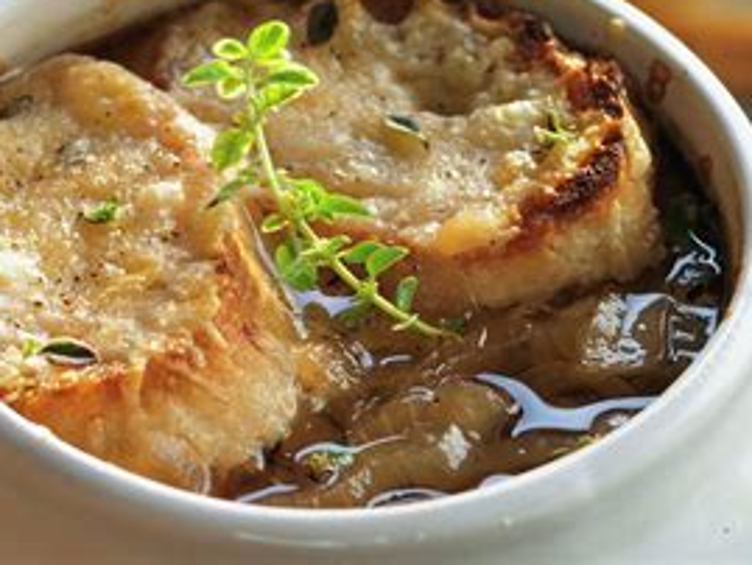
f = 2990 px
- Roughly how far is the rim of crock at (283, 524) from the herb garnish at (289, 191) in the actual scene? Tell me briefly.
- 2.1 inches
